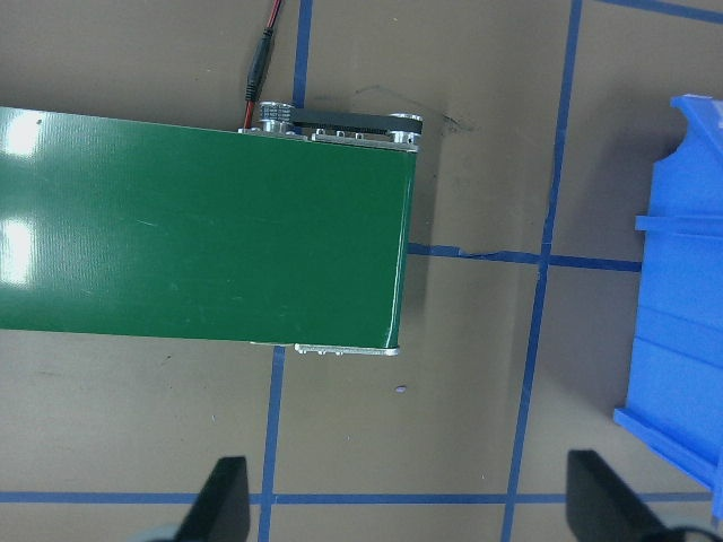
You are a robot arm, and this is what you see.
Prompt: What distance along the pointing axis separates the jaws from the blue bin near <673, 409>?
Response: 11.2 inches.

Prompt: How far is the blue bin near <673, 409> laterally from where the fingertips are?
Response: Right: 10.1 inches.

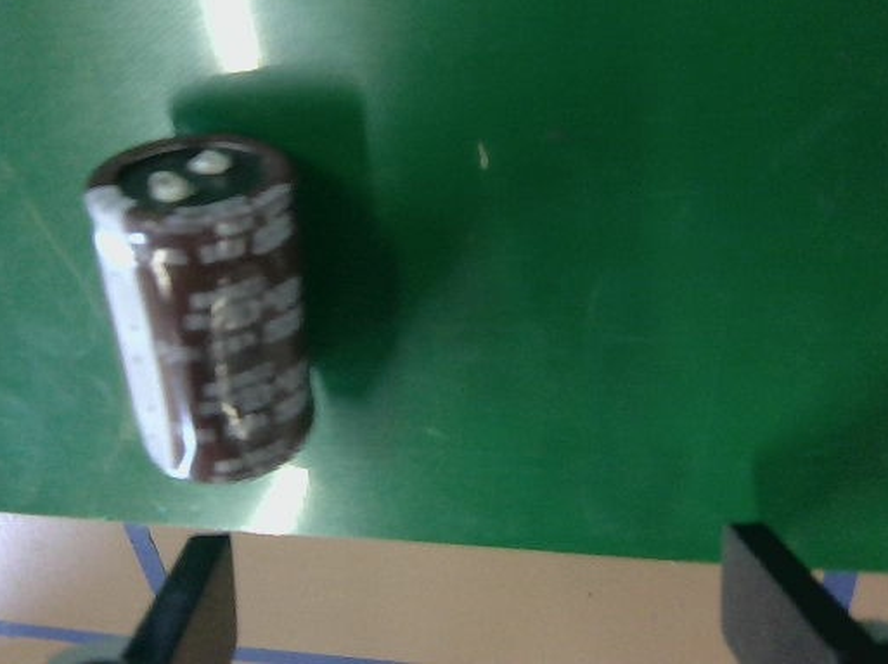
Prompt: How far is the capacitor near <194, 223> laterally from where the fingertips are?
Response: Left: 1.6 inches.

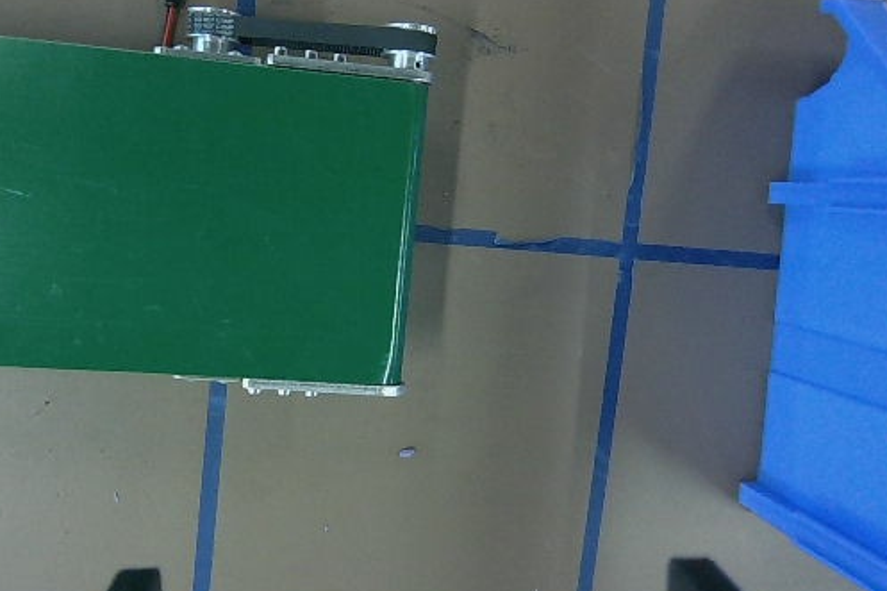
Prompt: How far is the blue bin near <832, 488> laterally from where the fingertips are?
Response: Right: 10.2 inches.

